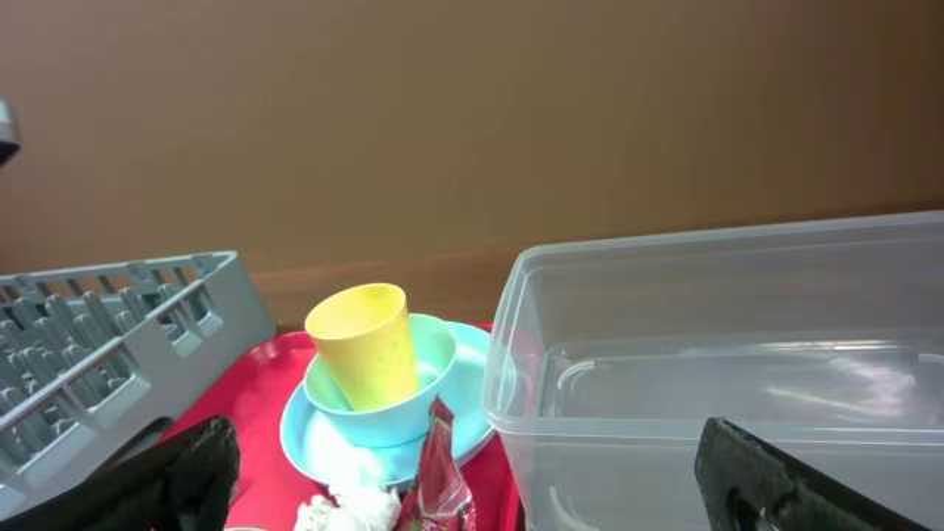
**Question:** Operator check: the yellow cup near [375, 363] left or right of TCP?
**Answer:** left

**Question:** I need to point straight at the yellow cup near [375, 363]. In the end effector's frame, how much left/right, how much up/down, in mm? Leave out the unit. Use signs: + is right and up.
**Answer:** [-65, -129]

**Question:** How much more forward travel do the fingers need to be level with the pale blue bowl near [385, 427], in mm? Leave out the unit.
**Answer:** 171

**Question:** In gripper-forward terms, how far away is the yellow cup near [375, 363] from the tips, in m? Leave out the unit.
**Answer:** 0.200

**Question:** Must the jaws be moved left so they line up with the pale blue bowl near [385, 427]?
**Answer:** Yep

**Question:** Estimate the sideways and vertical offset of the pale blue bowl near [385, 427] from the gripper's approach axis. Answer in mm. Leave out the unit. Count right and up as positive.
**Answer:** [-55, -158]

